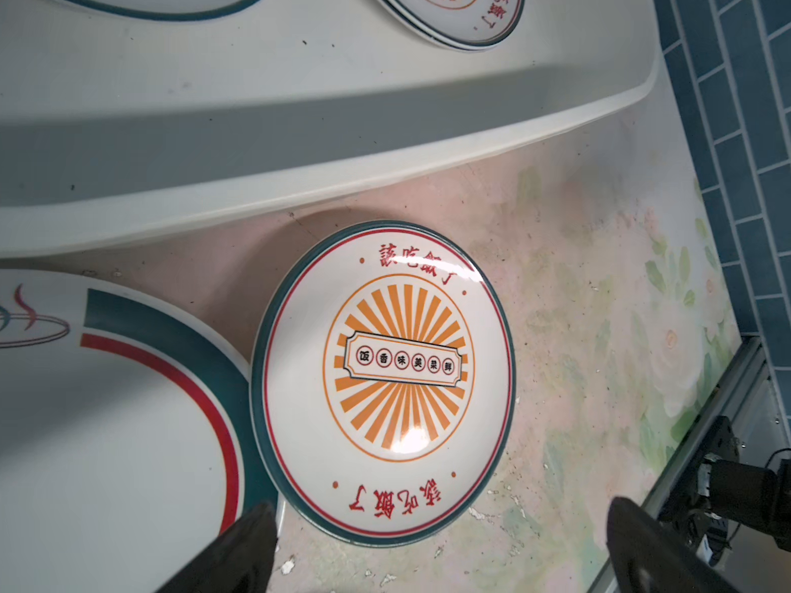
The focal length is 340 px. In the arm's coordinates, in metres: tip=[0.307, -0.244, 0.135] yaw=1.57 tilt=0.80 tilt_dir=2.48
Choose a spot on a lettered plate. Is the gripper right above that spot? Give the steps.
Lettered plate: pixel (384, 360)
Spot straight below the gripper: (325, 440)
Error right in the picture ≈ 0.037 m
Error up in the picture ≈ 0.041 m
Picture right, in the arm's axes = (cos(yaw), sin(yaw)) = (cos(1.57), sin(1.57)) = (0.001, 1.000)
Picture up, in the arm's axes = (-sin(yaw), cos(yaw)) = (-1.000, 0.001)
Move = error right × picture right + error up × picture up = 0.037 × (0.001, 1.000) + 0.041 × (-1.000, 0.001) = (-0.041, 0.037) m
Target = tip + move = (0.307, -0.244) + (-0.041, 0.037) = (0.266, -0.207) m
Length of the move = √((-0.041)² + 0.037²) = 0.055 m
Lined up (within 0.02 m)? 0.055 ≥ 0.02, so no
